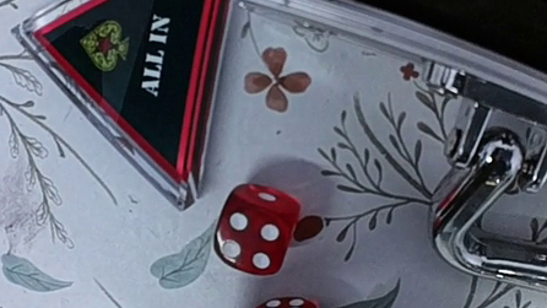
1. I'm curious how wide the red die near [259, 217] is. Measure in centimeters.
1.6 cm
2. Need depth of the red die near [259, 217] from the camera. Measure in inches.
3.3 in
